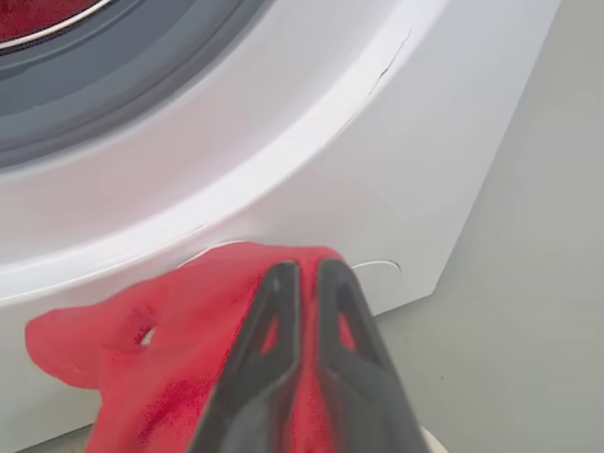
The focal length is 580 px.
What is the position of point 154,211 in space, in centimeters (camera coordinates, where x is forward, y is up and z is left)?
(34.0, 0.8, 8.6)

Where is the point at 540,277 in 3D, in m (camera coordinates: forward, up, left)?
(0.623, -0.056, -0.261)

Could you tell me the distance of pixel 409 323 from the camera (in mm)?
583

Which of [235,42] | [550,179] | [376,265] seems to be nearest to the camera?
[235,42]

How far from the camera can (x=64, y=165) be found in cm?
29.4

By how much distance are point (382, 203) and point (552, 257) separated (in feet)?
1.100

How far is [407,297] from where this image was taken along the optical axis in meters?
0.535

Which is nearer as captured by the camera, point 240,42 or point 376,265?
point 240,42

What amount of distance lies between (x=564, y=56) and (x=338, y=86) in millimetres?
715

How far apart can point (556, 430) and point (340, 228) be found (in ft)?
0.985

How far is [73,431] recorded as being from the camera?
0.474m

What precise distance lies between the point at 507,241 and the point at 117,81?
20.05 inches

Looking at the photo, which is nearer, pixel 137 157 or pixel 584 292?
pixel 137 157

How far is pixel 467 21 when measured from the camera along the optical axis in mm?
300

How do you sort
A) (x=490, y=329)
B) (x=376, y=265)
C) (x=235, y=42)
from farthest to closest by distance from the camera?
(x=490, y=329) > (x=376, y=265) > (x=235, y=42)

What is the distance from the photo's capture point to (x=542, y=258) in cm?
64.0

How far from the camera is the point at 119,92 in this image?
273 millimetres

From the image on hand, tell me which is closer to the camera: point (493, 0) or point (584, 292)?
point (493, 0)

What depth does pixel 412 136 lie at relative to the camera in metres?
0.353

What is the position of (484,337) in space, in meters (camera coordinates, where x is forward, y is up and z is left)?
(0.574, -0.113, -0.183)

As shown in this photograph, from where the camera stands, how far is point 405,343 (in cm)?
56.9

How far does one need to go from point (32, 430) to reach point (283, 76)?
341 mm

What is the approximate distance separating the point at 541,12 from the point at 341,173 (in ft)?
0.471
